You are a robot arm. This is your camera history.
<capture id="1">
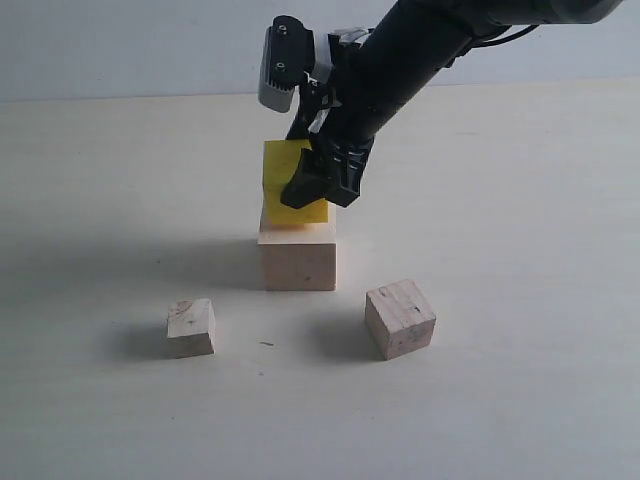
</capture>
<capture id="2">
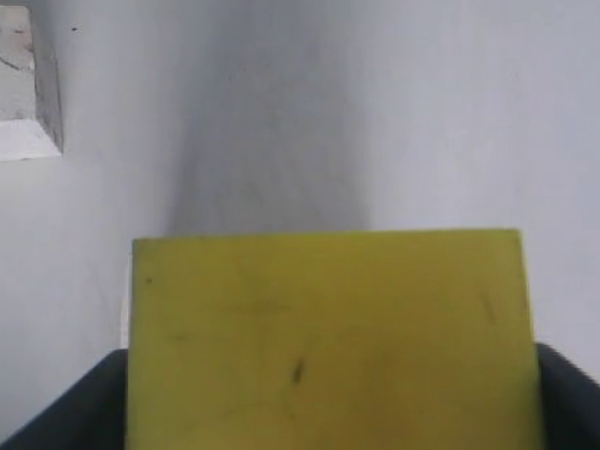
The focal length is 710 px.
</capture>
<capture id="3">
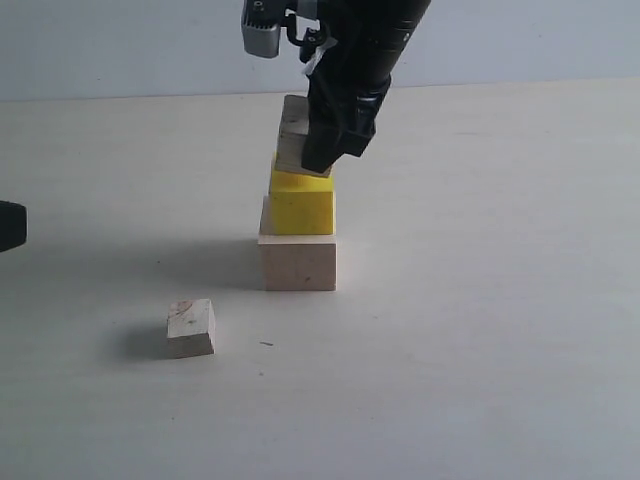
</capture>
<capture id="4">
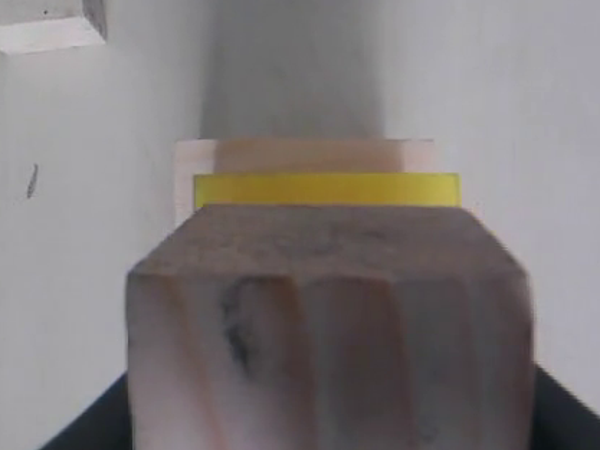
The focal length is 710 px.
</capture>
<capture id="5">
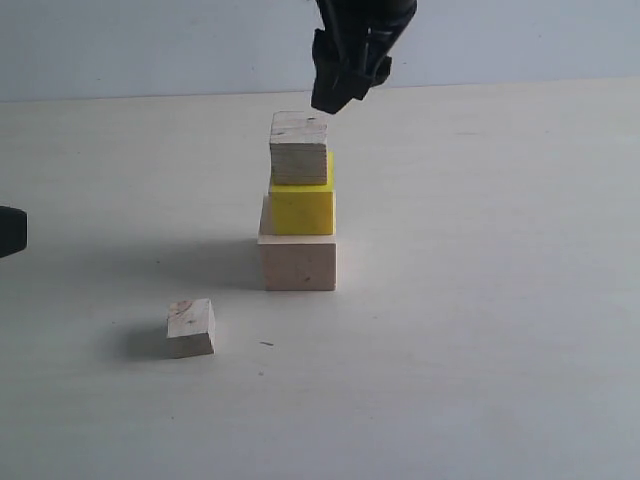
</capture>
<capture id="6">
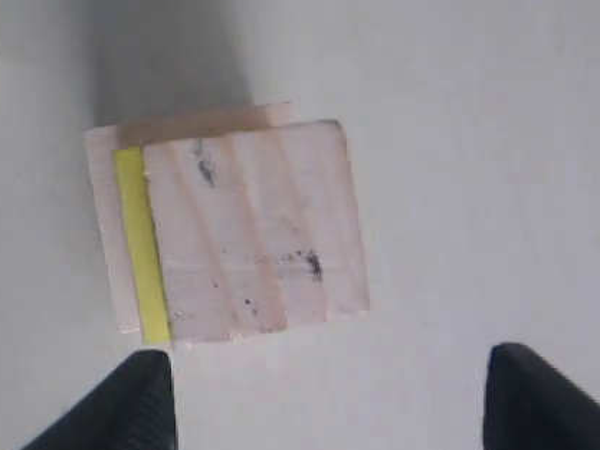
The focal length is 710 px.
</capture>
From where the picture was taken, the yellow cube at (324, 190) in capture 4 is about 0.165 m away.
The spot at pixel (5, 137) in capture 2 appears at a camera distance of 0.240 m.
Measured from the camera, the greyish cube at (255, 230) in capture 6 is 0.178 m away.
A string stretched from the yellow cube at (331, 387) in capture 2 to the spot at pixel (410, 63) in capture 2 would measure 0.216 m.
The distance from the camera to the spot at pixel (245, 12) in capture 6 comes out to 0.376 m.
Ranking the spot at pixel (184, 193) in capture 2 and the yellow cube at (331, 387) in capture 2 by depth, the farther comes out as the spot at pixel (184, 193) in capture 2.
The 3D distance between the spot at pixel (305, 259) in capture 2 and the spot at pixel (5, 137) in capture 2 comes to 0.174 m.
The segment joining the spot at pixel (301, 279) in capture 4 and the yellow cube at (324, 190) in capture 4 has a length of 0.090 m.
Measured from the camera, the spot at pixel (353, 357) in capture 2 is 0.097 m away.
